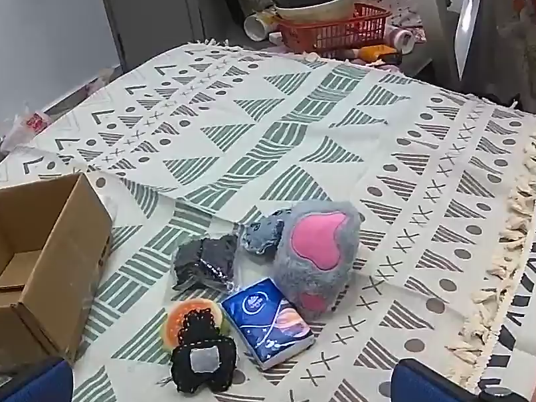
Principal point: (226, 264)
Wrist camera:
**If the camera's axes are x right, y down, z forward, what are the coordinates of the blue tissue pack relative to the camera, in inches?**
(1.3, 2.8, 16.4)

